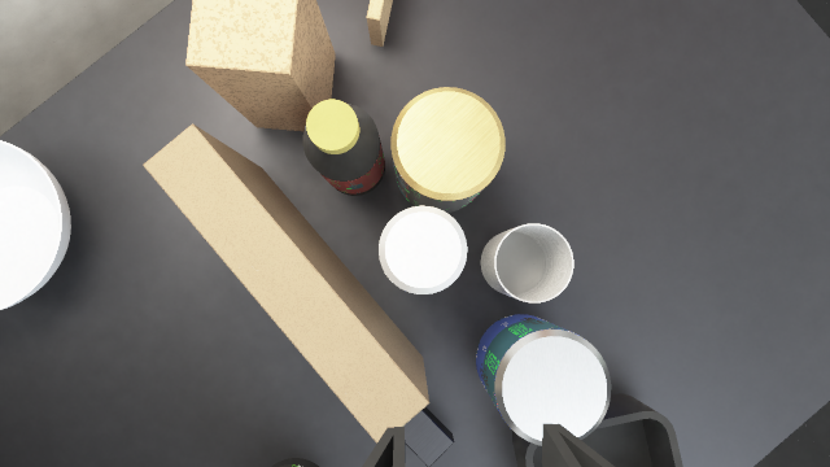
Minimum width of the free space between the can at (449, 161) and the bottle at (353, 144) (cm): 0.8cm
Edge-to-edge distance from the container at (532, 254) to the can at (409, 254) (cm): 2.4cm
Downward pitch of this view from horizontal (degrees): 87 degrees
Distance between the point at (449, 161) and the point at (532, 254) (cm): 14.3cm
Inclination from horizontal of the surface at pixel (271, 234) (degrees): 0 degrees
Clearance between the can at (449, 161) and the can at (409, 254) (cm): 0.8cm
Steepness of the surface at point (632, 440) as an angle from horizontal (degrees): 0 degrees
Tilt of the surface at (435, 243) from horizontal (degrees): 0 degrees
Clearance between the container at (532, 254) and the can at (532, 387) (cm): 1.5cm
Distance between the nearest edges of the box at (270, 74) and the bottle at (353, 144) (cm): 1.0cm
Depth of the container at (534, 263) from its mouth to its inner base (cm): 7.7cm
